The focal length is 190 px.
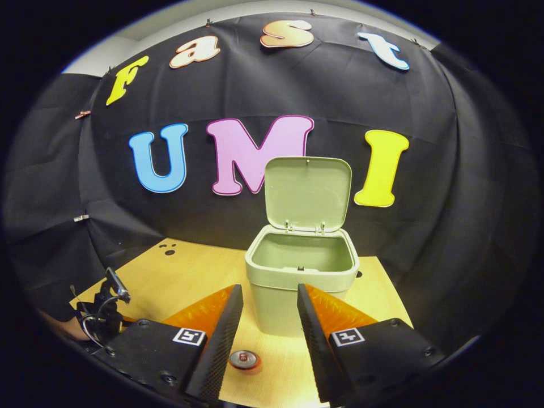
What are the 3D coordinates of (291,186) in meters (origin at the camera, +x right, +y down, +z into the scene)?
(0.044, -0.046, 0.407)

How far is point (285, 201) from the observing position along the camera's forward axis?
0.43 meters

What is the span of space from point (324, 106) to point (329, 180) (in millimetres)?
299

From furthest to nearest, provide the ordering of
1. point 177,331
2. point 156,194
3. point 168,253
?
1. point 168,253
2. point 156,194
3. point 177,331

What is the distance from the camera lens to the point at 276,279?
0.27 metres

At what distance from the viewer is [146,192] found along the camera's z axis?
69.6 cm

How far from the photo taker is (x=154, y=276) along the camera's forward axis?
58.3cm

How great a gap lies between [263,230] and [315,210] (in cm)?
13.4

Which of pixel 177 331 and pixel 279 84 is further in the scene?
pixel 279 84

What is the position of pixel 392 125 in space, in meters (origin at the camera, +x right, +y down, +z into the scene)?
(0.395, -0.296, 0.445)

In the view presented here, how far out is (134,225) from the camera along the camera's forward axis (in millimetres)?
806

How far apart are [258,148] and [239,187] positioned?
0.559 feet

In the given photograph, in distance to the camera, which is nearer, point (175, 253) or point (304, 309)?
point (304, 309)

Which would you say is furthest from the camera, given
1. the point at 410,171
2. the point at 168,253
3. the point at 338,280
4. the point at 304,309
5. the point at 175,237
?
the point at 175,237

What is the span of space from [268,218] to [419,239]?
0.70m

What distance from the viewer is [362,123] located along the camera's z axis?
468 millimetres

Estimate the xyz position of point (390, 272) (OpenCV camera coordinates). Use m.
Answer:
(0.595, 0.379, 0.703)

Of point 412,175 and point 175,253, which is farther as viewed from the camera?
point 175,253

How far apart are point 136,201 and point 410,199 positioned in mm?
1220

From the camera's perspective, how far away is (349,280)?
0.824 feet

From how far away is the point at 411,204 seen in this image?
1.796 feet

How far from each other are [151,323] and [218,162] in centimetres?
60.2

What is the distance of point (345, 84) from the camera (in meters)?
0.42
